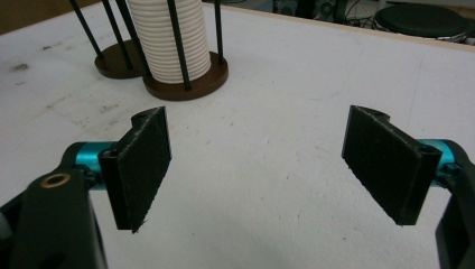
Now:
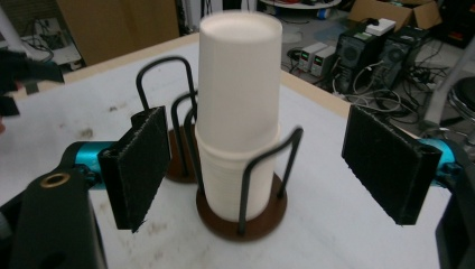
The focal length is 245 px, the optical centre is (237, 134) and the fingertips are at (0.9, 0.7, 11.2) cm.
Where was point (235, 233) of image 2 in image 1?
[184, 90]
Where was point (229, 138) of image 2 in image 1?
out of view
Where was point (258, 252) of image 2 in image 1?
[207, 101]
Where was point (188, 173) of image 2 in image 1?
[133, 66]
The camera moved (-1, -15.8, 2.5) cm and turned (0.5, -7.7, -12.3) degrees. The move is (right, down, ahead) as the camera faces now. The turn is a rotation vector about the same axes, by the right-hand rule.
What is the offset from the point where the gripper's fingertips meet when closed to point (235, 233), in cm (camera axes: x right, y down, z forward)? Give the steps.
In image 1: (184, 90)
Lens distortion: small
With the camera's turn undone = (184, 90) rotated by (-0.5, 7.7, 12.3) degrees = (228, 86)
Disparity in y = 86 - 233 = -147 px
Pixels from centre = 86 - 134 = -48 px
Depth = (focal length * move down - pixels from centre * move ahead) / disparity = (245 * (-15.8) - (-48) * 2.5) / (-147) = (-3871 - (-120)) / (-147) = -3751 / (-147) = 25.5 cm
Right of the camera = (x - centre x) * depth / focal length = (235 - 237) * 25.5 / 245 = -0.2 cm
Down from the camera = (y - centre y) * depth / focal length = (233 - 134) * 25.5 / 245 = 10.3 cm
From the fingertips = (right, down, depth) - fingertips = (-0.2, 10.3, 25.5) - (0.9, 0.7, 11.2) = (-1.1, 9.6, 14.3) cm
Between the fingers? no
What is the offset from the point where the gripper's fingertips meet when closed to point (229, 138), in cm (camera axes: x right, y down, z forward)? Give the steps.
In image 1: out of view, so can't triangulate
Depth by eye ≈ 18.3 cm
Right of the camera = (x - centre x) * depth / focal length = (229 - 237) * 18.3 / 245 = -0.6 cm
Down from the camera = (y - centre y) * depth / focal length = (138 - 134) * 18.3 / 245 = 0.3 cm
From the fingertips = (right, down, depth) - fingertips = (-0.6, 0.3, 18.3) - (0.9, 0.7, 11.2) = (-1.5, -0.4, 7.1) cm
Between the fingers? no
